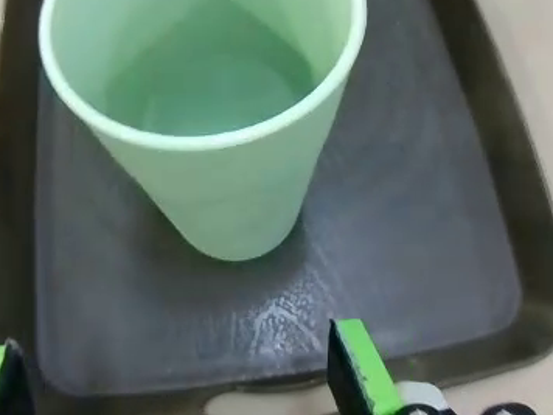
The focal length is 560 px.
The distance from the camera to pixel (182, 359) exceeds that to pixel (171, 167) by 12.5 centimetres.
